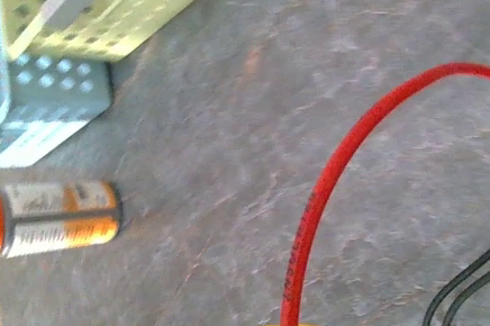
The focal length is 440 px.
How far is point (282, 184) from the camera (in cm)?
25.6
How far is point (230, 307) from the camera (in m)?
0.290
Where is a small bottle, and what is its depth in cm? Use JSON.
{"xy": [15, 219], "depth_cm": 31.0}
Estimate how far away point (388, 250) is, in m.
0.214
